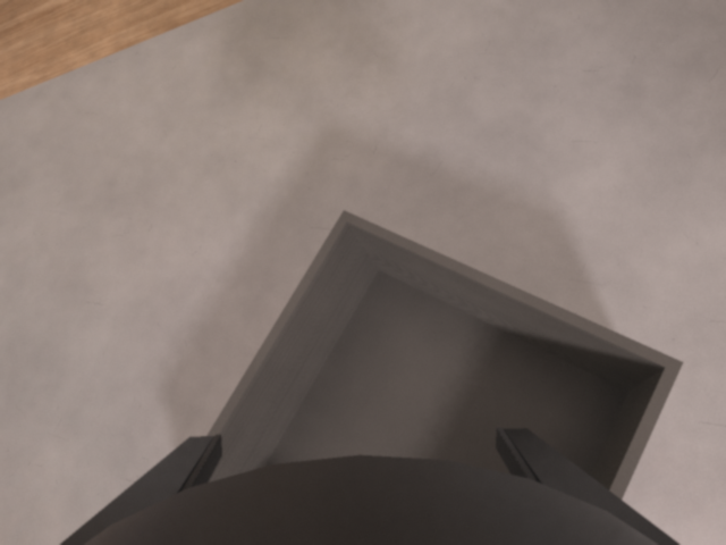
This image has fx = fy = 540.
Report the depth value at the point at (650, 69). (in mm) About 297 millimetres
Report the depth value at the point at (137, 27). (in mm) About 1788 millimetres
Report the depth value at the point at (635, 349). (in mm) About 190 millimetres
Report the depth value at the bin @ (436, 368). (in mm) About 269 millimetres
